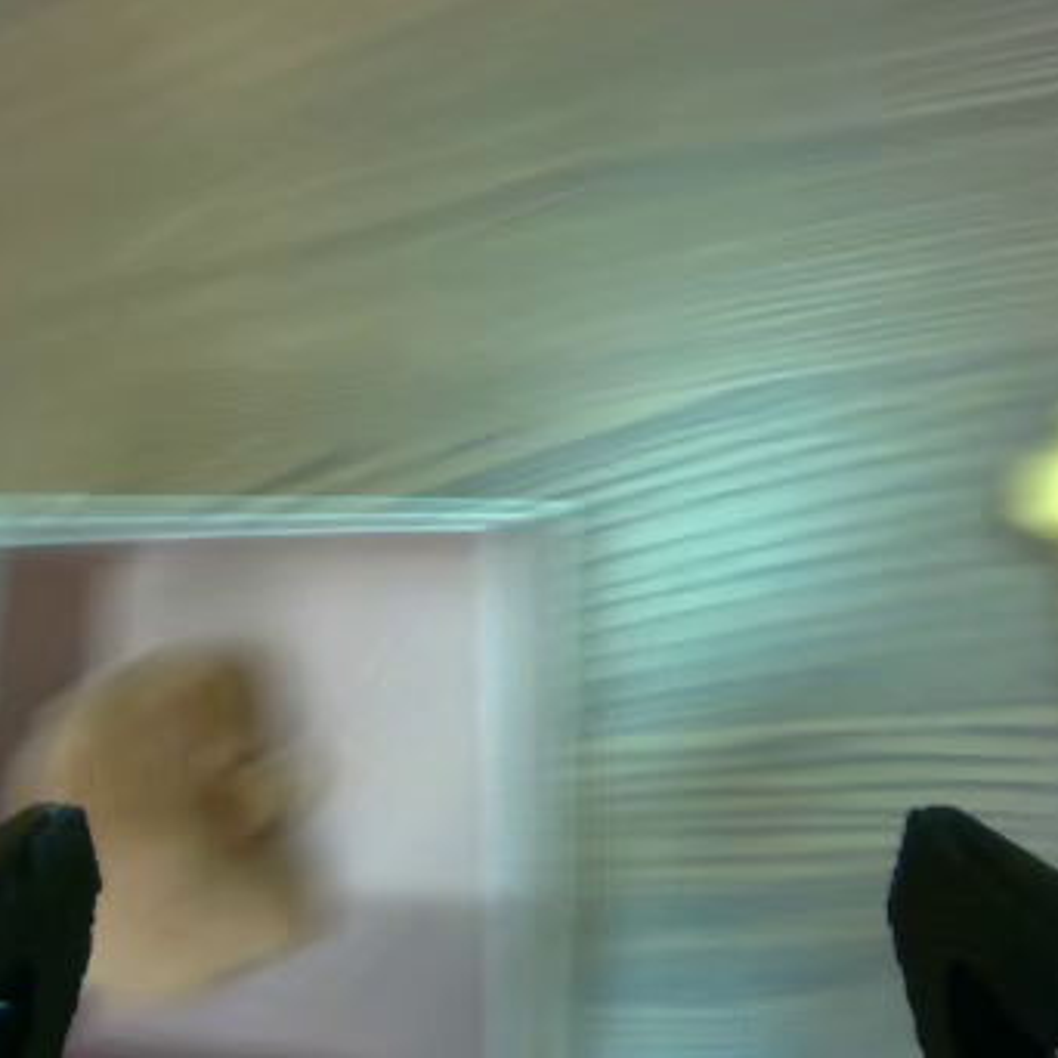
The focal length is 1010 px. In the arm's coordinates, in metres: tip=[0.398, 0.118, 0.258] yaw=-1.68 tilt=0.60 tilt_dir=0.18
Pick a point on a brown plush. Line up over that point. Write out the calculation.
Brown plush: at (153, 750)
Going straight down, the gripper lands at: (627, 703)
Error right in the picture ≈ -0.147 m
Error up in the picture ≈ -0.014 m
Picture right, in the arm's axes = (cos(yaw), sin(yaw)) = (cos(-1.68), sin(-1.68)) = (-0.109, -0.994)
Picture up, in the arm's axes = (-sin(yaw), cos(yaw)) = (0.994, -0.109)
Move = error right × picture right + error up × picture up = -0.147 × (-0.109, -0.994) + (-0.014) × (0.994, -0.109) = (0.002, 0.148) m
Target = tip + move = (0.398, 0.118) + (0.002, 0.148) = (0.400, 0.266) m
Length of the move = √(0.002² + 0.148²) = 0.148 m
Lined up to begin with (within 0.02 m)? 0.148 ≥ 0.02, so no
